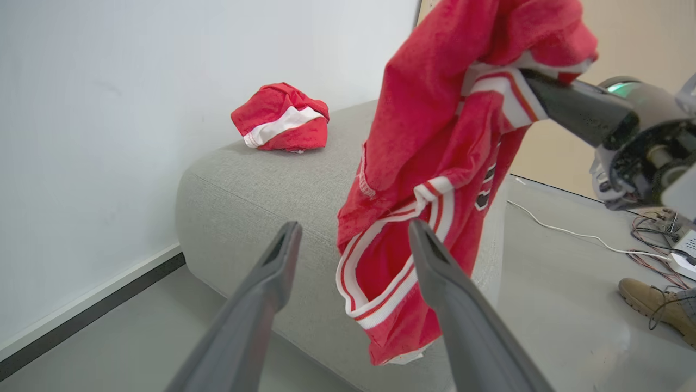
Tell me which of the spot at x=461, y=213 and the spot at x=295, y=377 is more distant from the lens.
spot at x=295, y=377

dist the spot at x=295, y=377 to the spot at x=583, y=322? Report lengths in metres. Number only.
0.763

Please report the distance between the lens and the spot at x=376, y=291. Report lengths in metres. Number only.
0.190

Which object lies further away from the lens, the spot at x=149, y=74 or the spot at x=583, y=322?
spot at x=583, y=322

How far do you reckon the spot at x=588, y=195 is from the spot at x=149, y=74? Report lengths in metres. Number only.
1.830

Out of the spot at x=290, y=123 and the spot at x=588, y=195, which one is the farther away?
spot at x=588, y=195

